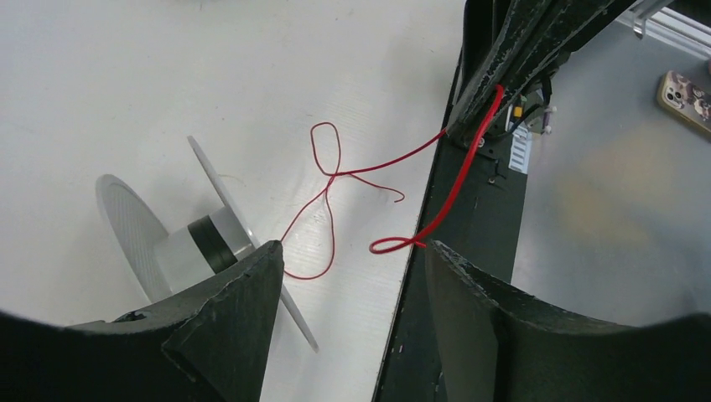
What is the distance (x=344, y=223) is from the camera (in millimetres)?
424

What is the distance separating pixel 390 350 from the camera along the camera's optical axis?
1.327 feet

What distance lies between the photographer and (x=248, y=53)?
17.77 inches

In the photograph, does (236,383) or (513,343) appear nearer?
(513,343)

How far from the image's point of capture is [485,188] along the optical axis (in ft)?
1.552

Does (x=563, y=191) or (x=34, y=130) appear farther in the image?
(x=563, y=191)

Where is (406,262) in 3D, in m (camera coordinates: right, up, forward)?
(0.060, -0.064, 0.429)

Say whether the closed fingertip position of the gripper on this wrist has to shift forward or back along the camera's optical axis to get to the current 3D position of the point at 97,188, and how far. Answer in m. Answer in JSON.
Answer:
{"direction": "forward", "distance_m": 0.074}

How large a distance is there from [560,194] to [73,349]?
22.05 inches

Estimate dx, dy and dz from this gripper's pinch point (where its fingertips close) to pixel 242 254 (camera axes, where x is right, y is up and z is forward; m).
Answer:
(-0.079, -0.014, 0.109)

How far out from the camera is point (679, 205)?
1.788 ft

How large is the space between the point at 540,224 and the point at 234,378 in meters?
0.480

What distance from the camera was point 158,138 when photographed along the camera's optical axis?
404mm

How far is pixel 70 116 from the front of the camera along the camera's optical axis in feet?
1.285

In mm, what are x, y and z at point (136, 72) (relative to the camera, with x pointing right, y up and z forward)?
(-256, 160, 417)

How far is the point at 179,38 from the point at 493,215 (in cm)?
45.2

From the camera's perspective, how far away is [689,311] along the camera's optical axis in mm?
502

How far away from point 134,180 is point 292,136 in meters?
0.178

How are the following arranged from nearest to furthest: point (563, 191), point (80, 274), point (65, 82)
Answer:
point (80, 274) → point (65, 82) → point (563, 191)

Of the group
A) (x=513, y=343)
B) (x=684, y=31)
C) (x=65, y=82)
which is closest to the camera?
(x=513, y=343)

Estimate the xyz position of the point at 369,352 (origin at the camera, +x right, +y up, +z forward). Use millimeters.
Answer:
(15, -158, 398)

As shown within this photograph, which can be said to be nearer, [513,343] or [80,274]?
[513,343]

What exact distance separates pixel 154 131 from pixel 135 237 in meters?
0.222

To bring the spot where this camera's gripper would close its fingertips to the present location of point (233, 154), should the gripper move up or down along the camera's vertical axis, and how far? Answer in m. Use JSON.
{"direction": "up", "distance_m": 0.081}

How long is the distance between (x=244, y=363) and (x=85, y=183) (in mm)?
385

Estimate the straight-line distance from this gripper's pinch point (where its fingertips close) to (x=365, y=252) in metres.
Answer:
0.275

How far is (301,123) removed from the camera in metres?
0.443
